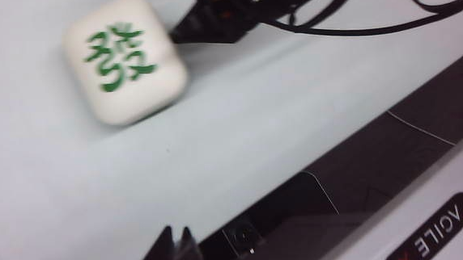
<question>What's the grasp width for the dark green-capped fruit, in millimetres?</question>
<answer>No dark green-capped fruit visible</answer>
